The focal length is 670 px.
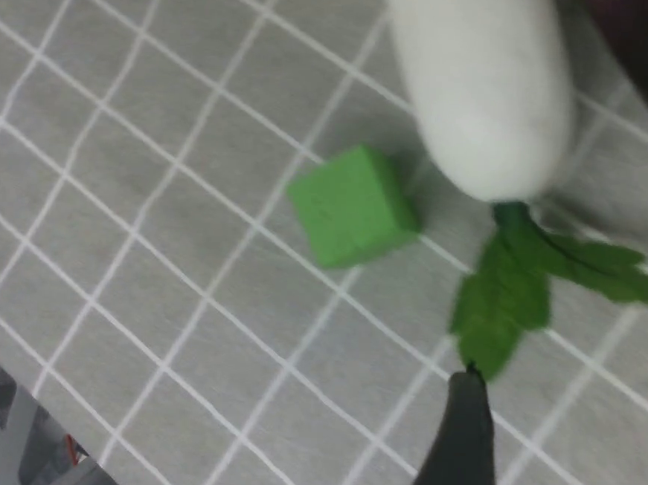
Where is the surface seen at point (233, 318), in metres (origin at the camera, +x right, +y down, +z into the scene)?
(-0.040, 0.034, 0.305)

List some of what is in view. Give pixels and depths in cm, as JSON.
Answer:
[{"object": "green cube", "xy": [353, 206], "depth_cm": 24.8}]

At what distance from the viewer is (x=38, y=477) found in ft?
1.69

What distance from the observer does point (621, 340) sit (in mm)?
240

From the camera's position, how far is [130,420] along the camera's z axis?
1.056 feet

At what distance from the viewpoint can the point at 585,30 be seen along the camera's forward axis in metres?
0.25

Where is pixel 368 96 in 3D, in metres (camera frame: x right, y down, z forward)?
(0.019, -0.062, 0.286)

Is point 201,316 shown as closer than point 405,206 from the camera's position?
No

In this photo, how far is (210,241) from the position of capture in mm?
311

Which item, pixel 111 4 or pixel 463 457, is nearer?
pixel 463 457

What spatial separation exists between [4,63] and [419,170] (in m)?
0.23

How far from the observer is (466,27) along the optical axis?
0.715 ft

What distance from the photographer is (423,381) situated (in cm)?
26.9

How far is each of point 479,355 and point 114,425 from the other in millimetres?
177

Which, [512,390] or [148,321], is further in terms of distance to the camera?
[148,321]

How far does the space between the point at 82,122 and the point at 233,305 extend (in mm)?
120

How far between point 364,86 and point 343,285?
0.278 feet

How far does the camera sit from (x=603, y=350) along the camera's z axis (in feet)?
0.80
